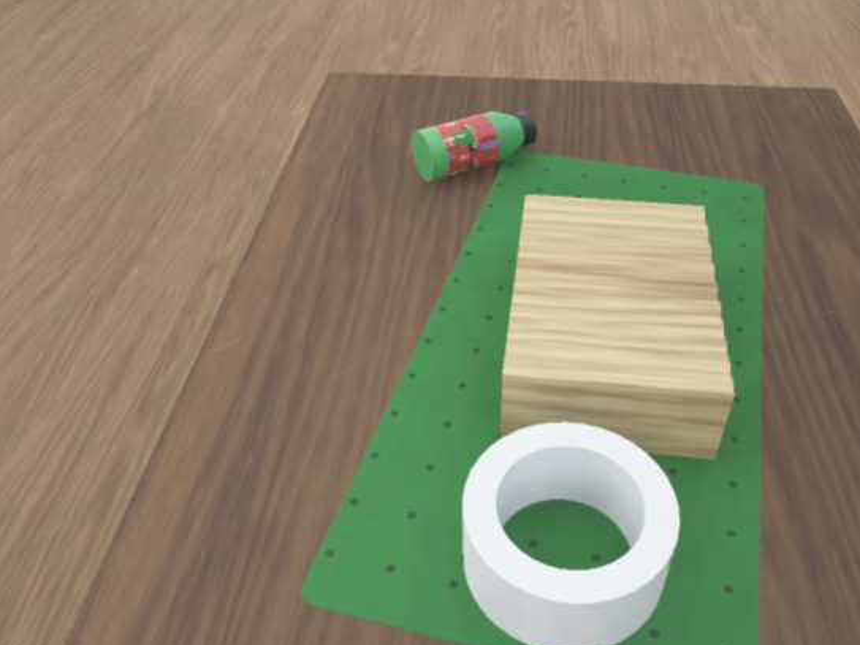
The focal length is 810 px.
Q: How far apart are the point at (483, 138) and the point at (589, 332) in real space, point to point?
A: roughly 29 cm
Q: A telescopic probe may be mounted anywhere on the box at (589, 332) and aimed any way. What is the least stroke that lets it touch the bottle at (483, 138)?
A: roughly 12 cm
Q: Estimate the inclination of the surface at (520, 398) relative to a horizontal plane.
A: roughly 90 deg
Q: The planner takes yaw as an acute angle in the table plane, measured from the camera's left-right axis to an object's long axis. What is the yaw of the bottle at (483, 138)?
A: roughly 26 deg
